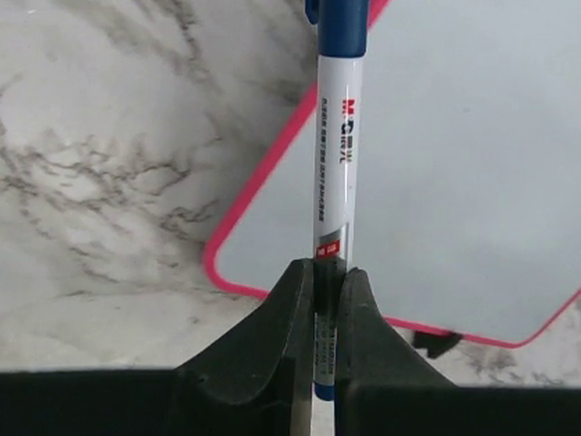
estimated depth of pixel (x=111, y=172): 11 inches.
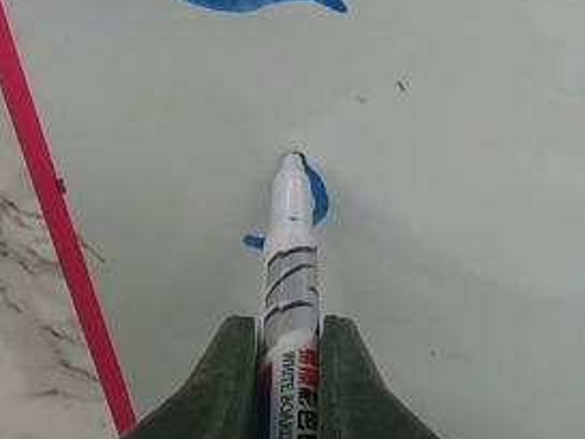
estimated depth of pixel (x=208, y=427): 4 inches.
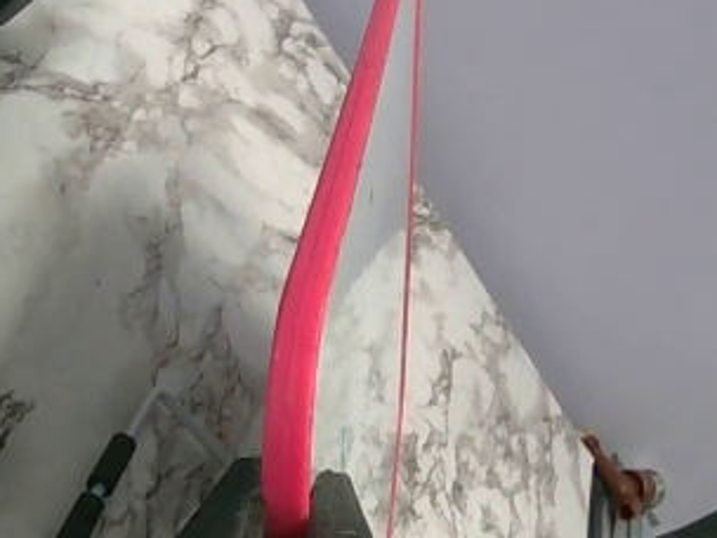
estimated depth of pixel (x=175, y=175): 20 inches.
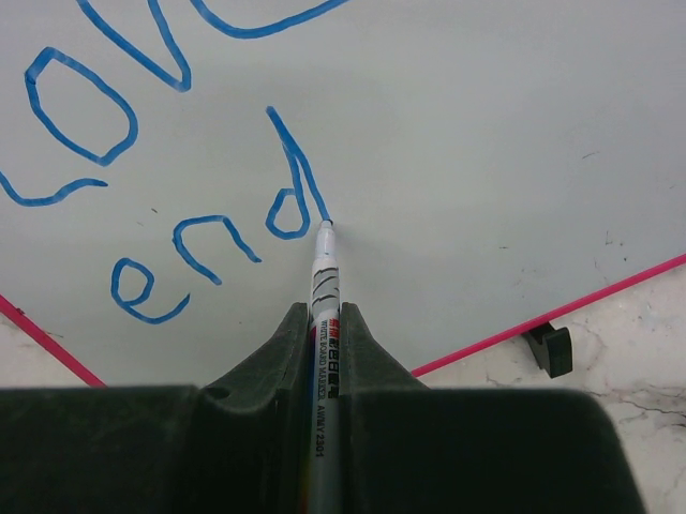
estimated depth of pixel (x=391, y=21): 6 inches.
